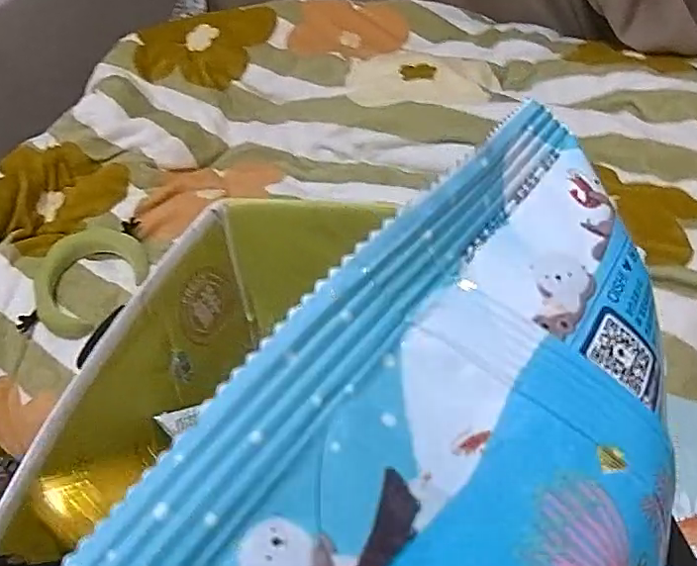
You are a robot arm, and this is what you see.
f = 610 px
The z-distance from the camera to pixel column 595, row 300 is 0.081m.
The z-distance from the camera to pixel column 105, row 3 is 1.212m.
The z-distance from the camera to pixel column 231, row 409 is 0.063m.
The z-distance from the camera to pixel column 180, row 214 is 0.935m.
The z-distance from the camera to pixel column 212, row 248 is 0.371m.
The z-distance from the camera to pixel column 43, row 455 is 0.276m.
